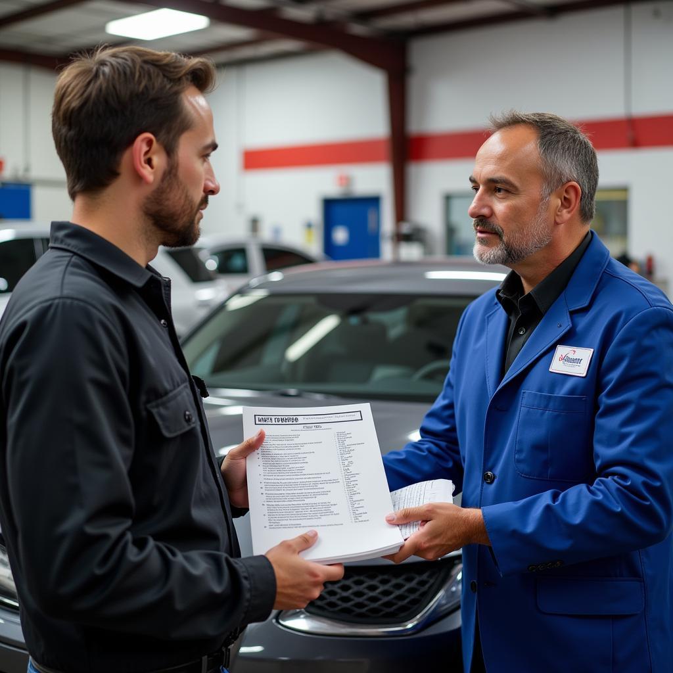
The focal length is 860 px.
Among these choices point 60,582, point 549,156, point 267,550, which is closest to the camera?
point 60,582

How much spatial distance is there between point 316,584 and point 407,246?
11.3 meters

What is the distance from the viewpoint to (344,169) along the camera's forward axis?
1407 cm

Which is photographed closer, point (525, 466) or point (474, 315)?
point (525, 466)

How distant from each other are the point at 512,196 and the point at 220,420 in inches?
52.4

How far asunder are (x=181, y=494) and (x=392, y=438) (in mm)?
1354

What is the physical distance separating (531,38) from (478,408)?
1118 cm

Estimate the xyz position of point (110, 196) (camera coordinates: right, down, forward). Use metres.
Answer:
(-0.33, -0.20, 1.25)

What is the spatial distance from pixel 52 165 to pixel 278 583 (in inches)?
617

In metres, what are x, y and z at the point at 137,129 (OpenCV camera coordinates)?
(-0.28, -0.29, 1.22)

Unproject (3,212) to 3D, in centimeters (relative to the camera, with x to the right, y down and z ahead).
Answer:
(-563, -209, 1450)

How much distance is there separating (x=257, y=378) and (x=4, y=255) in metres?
3.61

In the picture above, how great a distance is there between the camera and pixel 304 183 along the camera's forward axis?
1459cm

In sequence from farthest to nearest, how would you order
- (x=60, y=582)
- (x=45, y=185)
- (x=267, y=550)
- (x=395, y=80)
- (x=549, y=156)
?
1. (x=45, y=185)
2. (x=395, y=80)
3. (x=549, y=156)
4. (x=267, y=550)
5. (x=60, y=582)

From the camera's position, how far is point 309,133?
47.4 feet

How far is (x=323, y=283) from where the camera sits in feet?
11.6

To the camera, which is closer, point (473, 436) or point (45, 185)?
point (473, 436)

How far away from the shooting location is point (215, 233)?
16.0 metres

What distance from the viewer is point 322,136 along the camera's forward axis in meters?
14.3

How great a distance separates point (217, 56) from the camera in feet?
49.1

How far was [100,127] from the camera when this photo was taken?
3.95 ft

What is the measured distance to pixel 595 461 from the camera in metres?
1.56

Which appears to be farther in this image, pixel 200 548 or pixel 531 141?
pixel 531 141
